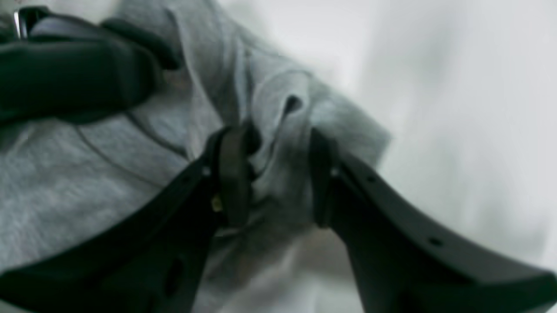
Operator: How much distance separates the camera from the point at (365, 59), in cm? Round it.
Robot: Roughly 13 centimeters.
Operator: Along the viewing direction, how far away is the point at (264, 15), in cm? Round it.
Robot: Its depth is about 14 centimeters.
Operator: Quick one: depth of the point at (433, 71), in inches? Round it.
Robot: Its depth is about 5 inches.
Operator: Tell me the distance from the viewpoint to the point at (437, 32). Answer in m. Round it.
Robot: Estimated at 0.12 meters.
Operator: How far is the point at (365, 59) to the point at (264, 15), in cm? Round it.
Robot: ~7 centimeters
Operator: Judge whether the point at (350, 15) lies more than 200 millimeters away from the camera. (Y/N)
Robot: N.
